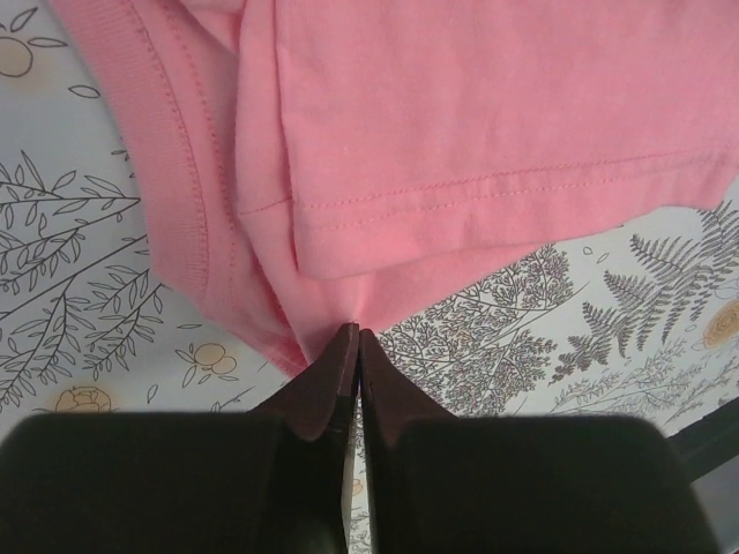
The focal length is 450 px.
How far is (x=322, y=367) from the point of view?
0.103 metres

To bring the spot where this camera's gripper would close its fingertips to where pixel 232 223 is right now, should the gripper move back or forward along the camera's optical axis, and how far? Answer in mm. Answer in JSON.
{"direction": "back", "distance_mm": 20}

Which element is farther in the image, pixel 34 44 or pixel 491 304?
pixel 491 304

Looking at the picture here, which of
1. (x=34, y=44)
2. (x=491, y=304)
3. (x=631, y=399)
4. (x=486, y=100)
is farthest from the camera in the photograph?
(x=631, y=399)

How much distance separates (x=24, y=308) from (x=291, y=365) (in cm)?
8.0

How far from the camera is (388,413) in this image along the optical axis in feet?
0.255

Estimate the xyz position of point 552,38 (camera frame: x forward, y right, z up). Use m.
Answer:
(0.126, 0.054, 0.068)

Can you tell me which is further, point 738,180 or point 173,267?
point 738,180

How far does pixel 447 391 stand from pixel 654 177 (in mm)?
123

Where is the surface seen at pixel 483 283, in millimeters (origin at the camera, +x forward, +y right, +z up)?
(185, 50, -1)

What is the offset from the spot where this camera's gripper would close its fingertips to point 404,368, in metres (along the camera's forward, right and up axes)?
(0.046, 0.020, -0.020)

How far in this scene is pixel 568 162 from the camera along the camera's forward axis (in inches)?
5.67

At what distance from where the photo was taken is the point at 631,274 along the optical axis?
21.8 centimetres

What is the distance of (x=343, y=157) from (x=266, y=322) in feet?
0.195

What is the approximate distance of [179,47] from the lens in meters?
0.105

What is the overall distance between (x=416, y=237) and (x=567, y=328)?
125mm

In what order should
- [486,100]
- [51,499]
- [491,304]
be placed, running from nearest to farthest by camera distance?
1. [51,499]
2. [486,100]
3. [491,304]

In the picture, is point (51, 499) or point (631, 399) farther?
point (631, 399)

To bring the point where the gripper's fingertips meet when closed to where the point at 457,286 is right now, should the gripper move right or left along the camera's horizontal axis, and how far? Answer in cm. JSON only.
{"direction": "right", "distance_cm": 3.6}

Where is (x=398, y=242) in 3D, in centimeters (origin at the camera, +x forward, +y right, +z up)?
(13.8, 1.2, 1.2)

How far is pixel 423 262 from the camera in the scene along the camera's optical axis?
14.8cm

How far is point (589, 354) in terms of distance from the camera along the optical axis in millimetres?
243

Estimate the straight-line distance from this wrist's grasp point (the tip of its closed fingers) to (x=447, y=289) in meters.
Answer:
0.036

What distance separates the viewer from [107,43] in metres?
0.099

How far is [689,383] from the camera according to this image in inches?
12.16

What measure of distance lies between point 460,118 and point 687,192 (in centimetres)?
10.2

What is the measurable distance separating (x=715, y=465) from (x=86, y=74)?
564 millimetres
